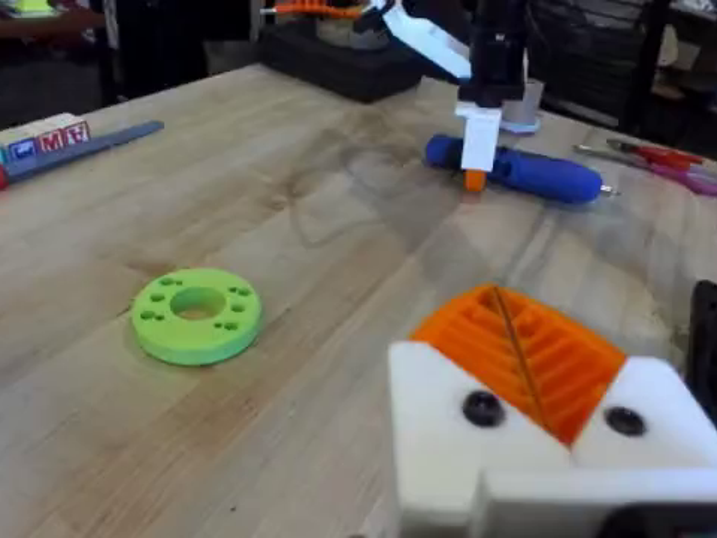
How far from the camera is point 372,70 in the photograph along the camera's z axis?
79.2 cm

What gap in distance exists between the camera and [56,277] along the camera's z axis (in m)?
0.426

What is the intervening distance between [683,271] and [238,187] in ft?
1.523

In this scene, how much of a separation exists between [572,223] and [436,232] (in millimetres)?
166

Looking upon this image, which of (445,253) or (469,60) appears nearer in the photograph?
(445,253)

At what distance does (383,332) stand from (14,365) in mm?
251

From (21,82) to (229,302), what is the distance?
10.480 ft

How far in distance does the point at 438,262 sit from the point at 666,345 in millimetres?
203

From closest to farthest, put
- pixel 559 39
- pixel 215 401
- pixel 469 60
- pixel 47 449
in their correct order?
pixel 47 449, pixel 215 401, pixel 469 60, pixel 559 39

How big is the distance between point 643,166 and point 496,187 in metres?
0.255

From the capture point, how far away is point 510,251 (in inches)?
21.18

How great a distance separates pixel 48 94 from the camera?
111.24 inches

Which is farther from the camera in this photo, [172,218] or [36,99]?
[36,99]

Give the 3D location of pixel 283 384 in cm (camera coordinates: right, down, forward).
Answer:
(-5.1, 7.8, 36.5)

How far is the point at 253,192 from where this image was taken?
22.41 inches

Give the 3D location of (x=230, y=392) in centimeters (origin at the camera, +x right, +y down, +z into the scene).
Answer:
(-8.3, 8.0, 35.5)

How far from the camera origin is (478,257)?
521 millimetres

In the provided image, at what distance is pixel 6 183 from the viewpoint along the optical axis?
1.705ft

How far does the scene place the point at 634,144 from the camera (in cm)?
80.3

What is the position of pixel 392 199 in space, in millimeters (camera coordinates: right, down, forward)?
(37, -76, 594)

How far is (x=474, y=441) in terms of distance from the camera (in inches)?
4.05

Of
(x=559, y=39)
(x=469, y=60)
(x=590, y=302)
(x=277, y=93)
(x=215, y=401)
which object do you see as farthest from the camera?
(x=559, y=39)

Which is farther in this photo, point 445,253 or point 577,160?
point 577,160
